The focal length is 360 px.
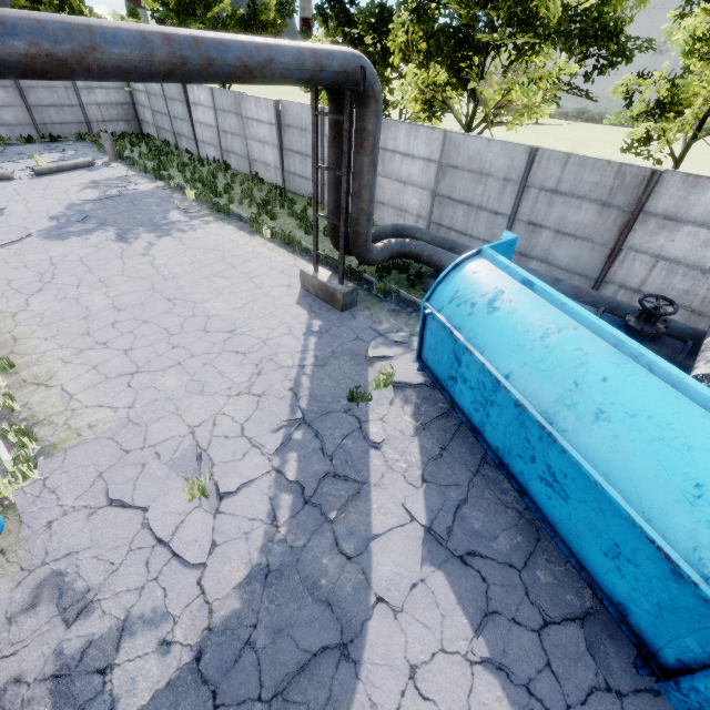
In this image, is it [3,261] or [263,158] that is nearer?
[3,261]

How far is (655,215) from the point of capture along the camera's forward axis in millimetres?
8555

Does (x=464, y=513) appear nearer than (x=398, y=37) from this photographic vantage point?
Yes

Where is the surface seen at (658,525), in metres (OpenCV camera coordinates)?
(2.79, 1.57, 3.27)

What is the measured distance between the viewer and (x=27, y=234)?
39.0ft

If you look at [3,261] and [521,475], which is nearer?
[521,475]

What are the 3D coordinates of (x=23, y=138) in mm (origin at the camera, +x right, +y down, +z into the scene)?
(-20668, -13536, 22156)

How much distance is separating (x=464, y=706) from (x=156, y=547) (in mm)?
4109

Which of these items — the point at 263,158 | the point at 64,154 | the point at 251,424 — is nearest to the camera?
the point at 251,424

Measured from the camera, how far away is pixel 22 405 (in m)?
6.46

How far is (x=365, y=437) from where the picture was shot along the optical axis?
6.38 meters

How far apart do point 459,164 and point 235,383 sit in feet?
31.4

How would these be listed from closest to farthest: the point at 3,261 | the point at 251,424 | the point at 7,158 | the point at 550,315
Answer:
the point at 550,315
the point at 251,424
the point at 3,261
the point at 7,158

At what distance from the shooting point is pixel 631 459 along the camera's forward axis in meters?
3.54

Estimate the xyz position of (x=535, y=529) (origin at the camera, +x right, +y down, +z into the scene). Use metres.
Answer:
(2.68, 2.60, 5.27)

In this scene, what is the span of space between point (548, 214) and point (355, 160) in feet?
19.2

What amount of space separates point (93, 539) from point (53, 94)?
3034 centimetres

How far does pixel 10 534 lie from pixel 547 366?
292 inches

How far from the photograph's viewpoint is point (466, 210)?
11.7 metres

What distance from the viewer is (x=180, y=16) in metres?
18.1

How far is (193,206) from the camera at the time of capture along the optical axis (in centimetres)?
1519

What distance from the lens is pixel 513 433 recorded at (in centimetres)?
491

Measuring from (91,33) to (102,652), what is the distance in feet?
22.6
